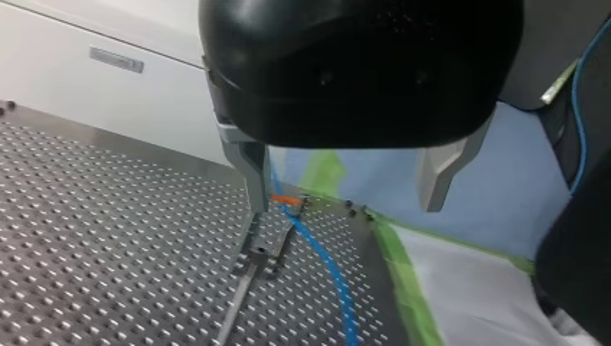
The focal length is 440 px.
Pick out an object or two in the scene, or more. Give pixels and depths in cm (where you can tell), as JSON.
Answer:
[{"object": "blue cable", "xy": [326, 255]}, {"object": "slim post", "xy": [245, 277], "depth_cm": 27.7}, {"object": "perforated table", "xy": [108, 238], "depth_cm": 42.7}]

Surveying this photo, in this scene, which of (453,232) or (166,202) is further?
(453,232)

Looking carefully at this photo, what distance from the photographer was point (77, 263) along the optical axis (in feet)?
1.248

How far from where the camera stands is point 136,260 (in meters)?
0.411

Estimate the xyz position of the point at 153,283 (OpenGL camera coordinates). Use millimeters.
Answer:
(-142, -87, -397)

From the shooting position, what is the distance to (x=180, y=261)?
0.437 metres

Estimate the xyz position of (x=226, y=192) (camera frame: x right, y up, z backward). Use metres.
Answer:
(-0.113, -0.008, -0.595)

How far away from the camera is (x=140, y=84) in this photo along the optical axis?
1.033 metres

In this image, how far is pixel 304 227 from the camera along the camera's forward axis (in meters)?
0.585

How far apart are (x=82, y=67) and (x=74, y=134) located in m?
0.511

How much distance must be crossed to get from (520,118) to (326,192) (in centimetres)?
68.7

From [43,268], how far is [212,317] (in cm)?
14.3

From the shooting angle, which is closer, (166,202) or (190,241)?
(190,241)

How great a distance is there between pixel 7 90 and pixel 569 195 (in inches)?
50.95

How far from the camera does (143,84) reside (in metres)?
1.034

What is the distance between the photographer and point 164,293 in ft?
1.267

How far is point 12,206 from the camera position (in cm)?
41.3

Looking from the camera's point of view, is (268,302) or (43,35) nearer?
(268,302)
